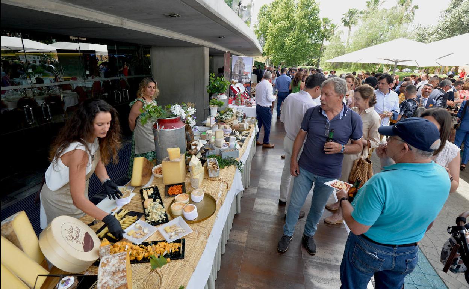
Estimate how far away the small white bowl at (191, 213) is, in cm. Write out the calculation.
Opposite edges: (190, 203), (190, 220)
True size ≈ 14.1 cm
Size in pixels = 220 - 203 = 17 px
Focal length ≈ 230 px
Depth = focal length × true size / size in pixels = 230 × 14.1 / 17 = 190.8 cm
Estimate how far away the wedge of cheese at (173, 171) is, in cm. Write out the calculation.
Opposite edges: (181, 153), (181, 183)
True size ≈ 30.4 cm
Size in pixels = 183 - 153 = 30 px
Depth = focal length × true size / size in pixels = 230 × 30.4 / 30 = 233.1 cm
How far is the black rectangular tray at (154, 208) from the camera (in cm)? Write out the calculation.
Opposite edges: (146, 187), (159, 224)
True size ≈ 37.1 cm
Size in pixels = √((159 - 146)² + (224 - 187)²) = 39 px
Depth = focal length × true size / size in pixels = 230 × 37.1 / 39 = 218.8 cm
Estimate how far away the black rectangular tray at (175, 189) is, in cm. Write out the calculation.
Opposite edges: (164, 191), (185, 188)
True size ≈ 21.4 cm
Size in pixels = √((185 - 164)² + (191 - 188)²) = 21 px
Depth = focal length × true size / size in pixels = 230 × 21.4 / 21 = 234.4 cm
